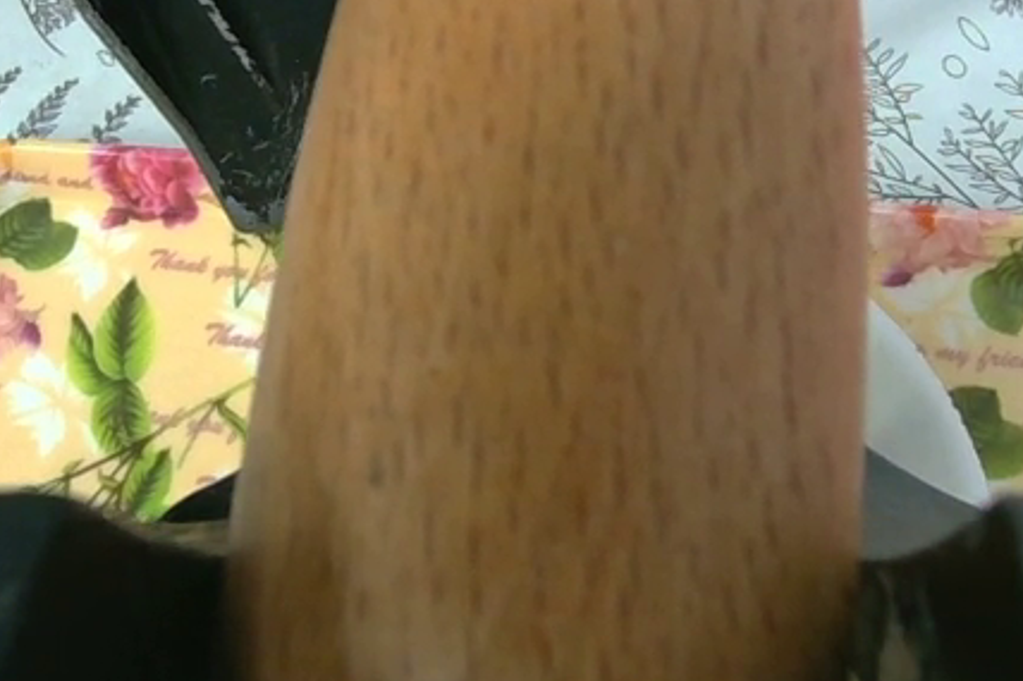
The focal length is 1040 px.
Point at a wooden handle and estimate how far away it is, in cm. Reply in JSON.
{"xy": [546, 560], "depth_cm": 4.8}
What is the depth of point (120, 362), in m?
0.243
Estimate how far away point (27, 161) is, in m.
0.255
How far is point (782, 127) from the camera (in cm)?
5.6
